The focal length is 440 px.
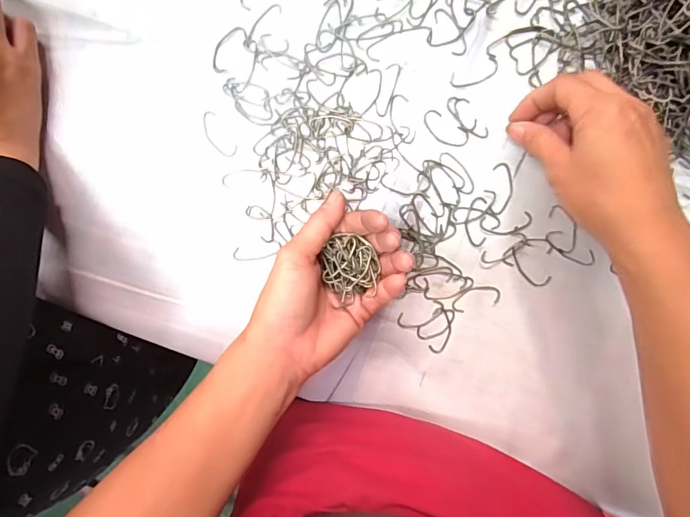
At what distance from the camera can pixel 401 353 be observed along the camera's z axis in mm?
360

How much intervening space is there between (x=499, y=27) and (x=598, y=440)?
0.33 metres

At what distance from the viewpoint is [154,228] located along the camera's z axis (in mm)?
356

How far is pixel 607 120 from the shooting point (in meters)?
0.25

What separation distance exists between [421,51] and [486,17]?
0.167ft

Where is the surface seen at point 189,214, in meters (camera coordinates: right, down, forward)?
(-0.127, -0.036, 0.352)

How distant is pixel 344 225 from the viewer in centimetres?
29.1

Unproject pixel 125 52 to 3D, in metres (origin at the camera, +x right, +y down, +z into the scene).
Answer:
(-0.171, -0.161, 0.329)

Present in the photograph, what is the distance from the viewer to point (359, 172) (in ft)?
1.10

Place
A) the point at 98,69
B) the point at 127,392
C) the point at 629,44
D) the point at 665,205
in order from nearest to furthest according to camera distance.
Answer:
the point at 665,205 → the point at 629,44 → the point at 98,69 → the point at 127,392

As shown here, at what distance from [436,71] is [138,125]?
0.773ft

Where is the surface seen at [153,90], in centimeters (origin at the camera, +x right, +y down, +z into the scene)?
(-15.0, -13.2, 33.2)

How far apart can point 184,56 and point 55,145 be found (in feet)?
0.44

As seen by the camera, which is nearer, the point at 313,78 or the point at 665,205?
the point at 665,205

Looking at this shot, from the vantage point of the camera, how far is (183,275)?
0.36 m

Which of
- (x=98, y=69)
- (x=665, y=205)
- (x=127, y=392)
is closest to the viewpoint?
(x=665, y=205)

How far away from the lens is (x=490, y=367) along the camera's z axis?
14.11 inches

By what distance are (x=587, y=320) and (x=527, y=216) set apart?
0.09 meters

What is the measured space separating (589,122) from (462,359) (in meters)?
0.20

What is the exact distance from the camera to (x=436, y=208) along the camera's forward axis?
13.34 inches

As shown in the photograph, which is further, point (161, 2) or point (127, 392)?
point (127, 392)

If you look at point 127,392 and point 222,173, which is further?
point 127,392

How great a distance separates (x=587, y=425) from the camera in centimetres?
35.8
